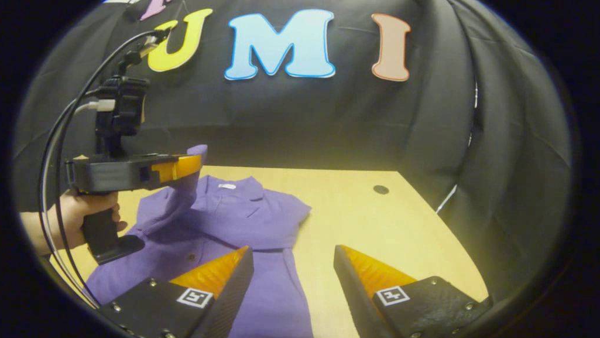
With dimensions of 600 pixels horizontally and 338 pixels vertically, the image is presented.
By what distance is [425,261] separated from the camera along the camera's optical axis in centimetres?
28.5

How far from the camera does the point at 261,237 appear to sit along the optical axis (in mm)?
345

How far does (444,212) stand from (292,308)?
0.761 m

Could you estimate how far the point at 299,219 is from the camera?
0.388 metres

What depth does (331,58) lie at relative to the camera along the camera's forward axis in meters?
0.467

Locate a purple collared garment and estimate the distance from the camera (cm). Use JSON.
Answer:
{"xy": [246, 222], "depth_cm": 40.3}

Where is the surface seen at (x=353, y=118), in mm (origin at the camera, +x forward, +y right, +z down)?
(586, 180, -191)

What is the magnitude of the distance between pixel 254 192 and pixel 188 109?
1.391 feet

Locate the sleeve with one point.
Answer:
[175, 199]

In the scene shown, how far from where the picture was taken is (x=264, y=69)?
49.5 cm

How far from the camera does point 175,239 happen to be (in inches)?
12.27

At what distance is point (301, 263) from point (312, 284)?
0.054 m

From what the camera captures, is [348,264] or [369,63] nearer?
[348,264]

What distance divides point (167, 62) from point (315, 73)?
0.562 metres

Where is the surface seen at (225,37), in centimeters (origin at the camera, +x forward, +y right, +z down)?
(44.6, -24.6, -50.2)

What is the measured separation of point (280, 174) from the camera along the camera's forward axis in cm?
63.9

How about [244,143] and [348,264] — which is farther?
[244,143]

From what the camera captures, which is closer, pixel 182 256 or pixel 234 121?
pixel 182 256

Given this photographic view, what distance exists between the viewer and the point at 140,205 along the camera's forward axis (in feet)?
1.285

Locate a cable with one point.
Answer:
(58,153)

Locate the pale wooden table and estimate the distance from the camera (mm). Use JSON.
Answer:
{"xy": [380, 228], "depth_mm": 400}
